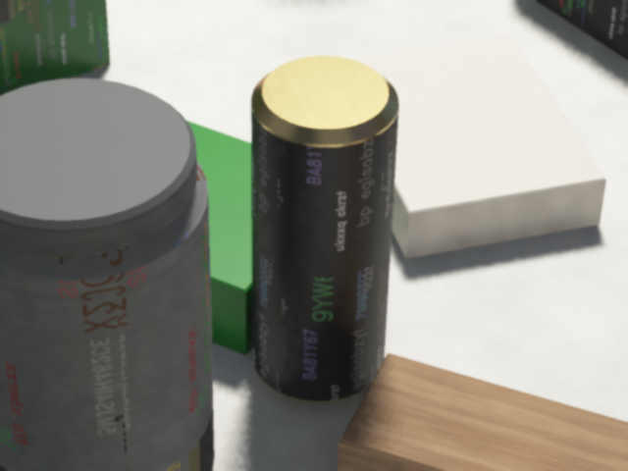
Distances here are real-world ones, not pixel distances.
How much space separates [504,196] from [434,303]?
57mm

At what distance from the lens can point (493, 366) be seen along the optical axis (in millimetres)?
742

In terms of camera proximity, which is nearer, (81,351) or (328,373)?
(81,351)

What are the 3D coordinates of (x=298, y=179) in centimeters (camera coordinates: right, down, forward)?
(-0.5, -2.0, 64.9)

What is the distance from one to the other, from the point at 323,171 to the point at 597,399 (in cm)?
16.2

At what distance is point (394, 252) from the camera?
0.795 metres

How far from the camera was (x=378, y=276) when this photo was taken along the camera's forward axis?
69.1 centimetres

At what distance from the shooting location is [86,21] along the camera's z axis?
0.876 m

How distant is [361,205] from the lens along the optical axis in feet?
2.165

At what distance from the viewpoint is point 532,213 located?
0.795 m

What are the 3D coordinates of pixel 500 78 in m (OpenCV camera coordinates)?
(0.086, -0.073, 0.851)

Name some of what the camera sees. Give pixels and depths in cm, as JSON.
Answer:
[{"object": "can", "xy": [321, 226], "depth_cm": 66.1}]

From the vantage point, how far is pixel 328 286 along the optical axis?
0.679 m

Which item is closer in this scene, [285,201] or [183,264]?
[183,264]

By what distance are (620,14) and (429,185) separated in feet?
0.570

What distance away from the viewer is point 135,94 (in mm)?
620

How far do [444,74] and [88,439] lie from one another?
304 mm

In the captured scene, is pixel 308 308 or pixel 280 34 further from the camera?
pixel 280 34
